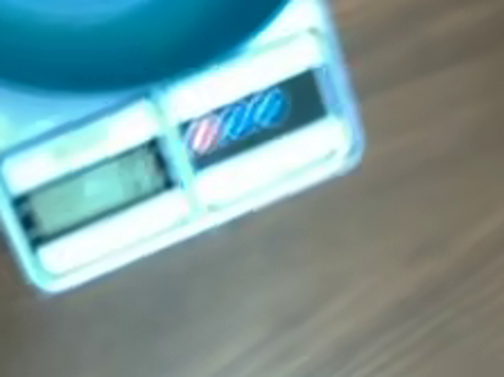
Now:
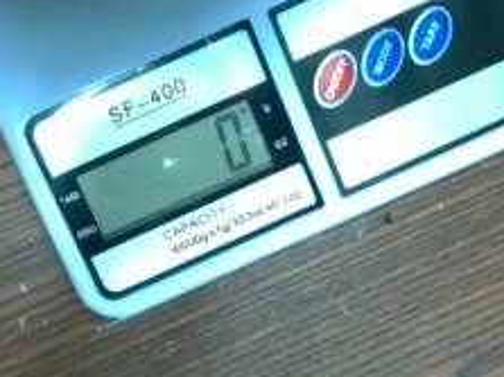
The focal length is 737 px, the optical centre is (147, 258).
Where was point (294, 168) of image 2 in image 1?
[175, 191]
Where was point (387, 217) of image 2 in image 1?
[236, 226]
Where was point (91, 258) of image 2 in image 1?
[37, 251]
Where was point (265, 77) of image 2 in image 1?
[159, 132]
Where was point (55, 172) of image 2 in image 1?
[13, 193]
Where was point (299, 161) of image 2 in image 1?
[179, 187]
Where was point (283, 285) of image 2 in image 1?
[165, 268]
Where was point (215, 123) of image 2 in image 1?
[124, 162]
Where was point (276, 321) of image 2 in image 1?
[160, 292]
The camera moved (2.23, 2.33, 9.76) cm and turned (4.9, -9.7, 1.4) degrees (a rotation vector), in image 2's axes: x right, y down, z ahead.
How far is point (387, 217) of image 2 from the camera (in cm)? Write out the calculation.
Same point in image 1: (236, 226)
Lens distortion: small
With the camera's turn undone = (236, 226) rotated by (-4.9, 9.7, -1.4) degrees = (366, 285)
Disparity in y = 285 - 217 = 68 px
Pixels from centre = 285 - 258 = 27 px
Depth = (focal length · move down - pixels from centre · move ahead) / disparity = (737 · 2.33 - 27 · 9.76) / 68 = (1717.21 - 263.52) / 68 = 1453.69 / 68 = 21.4 cm
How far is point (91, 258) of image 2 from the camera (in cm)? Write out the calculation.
Same point in image 1: (37, 251)
Lens distortion: small
With the camera's turn undone = (37, 251) rotated by (-4.9, 9.7, -1.4) degrees = (163, 315)
Disparity in x = 163 - 91 = 72 px
Pixels from centre = 163 - 147 = 16 px
Depth = (focal length · move right - pixels from centre · move ahead) / disparity = (737 · 2.23 - 16 · 9.76) / 72 = (1643.51 - 156.16) / 72 = 1487.35 / 72 = 20.7 cm
